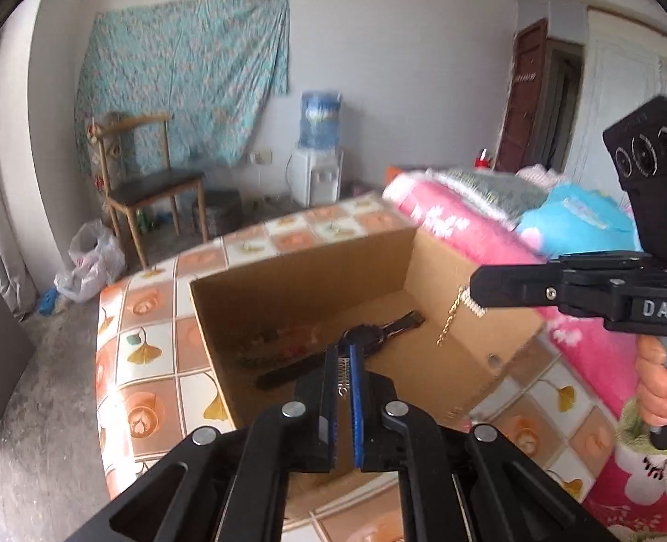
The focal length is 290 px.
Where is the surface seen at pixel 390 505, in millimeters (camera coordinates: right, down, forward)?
(50, 209, 187)

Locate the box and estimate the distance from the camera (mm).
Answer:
(302, 275), 322 mm

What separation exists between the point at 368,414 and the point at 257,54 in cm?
186.8

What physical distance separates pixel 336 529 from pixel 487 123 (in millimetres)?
3134

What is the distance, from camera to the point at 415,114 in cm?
196.0

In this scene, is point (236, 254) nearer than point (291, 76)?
Yes

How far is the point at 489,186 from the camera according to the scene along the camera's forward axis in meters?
0.687

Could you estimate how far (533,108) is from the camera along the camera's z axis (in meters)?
1.696

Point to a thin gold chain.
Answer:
(452,315)

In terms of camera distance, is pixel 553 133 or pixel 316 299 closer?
pixel 316 299

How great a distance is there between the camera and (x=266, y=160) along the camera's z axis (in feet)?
5.696

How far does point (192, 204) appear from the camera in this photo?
4.775 feet

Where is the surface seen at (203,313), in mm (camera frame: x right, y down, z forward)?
(-136, 43, 274)

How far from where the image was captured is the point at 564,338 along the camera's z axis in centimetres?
36.0

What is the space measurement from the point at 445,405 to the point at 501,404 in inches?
3.10

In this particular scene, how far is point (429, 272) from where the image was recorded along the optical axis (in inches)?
14.87

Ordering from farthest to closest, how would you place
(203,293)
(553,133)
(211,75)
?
(553,133)
(211,75)
(203,293)

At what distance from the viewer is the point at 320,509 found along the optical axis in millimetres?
183

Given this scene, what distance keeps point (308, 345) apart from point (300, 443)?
26.9 cm
